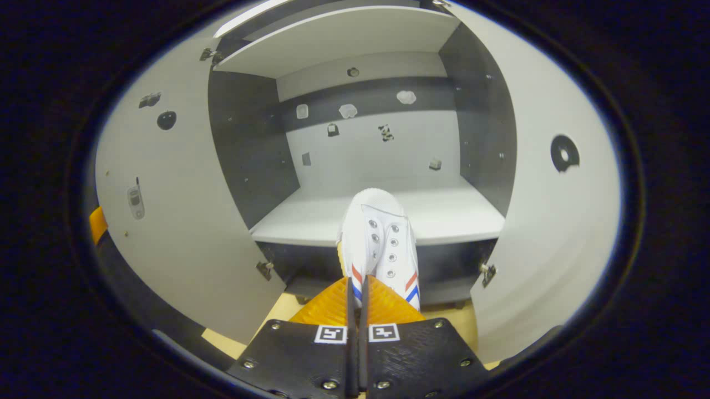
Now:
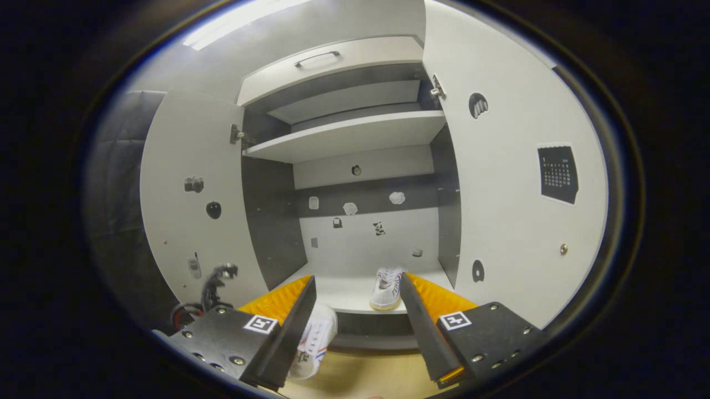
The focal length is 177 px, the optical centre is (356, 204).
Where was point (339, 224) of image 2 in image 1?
[335, 131]
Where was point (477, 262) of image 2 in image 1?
[559, 139]
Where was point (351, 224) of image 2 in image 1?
[350, 129]
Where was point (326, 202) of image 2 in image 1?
[317, 108]
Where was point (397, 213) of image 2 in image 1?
[408, 114]
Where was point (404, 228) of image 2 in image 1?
[419, 134]
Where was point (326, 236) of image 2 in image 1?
[320, 149]
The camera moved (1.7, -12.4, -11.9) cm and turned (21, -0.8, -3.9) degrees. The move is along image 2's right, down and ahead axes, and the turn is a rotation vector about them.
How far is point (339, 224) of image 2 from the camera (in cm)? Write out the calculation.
In image 1: (335, 131)
Lens distortion: too large to triangulate
Depth by eye ~ 59.7 cm
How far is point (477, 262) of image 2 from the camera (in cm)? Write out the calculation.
In image 1: (559, 139)
Lens distortion: too large to triangulate
Depth by eye ~ 19.8 cm
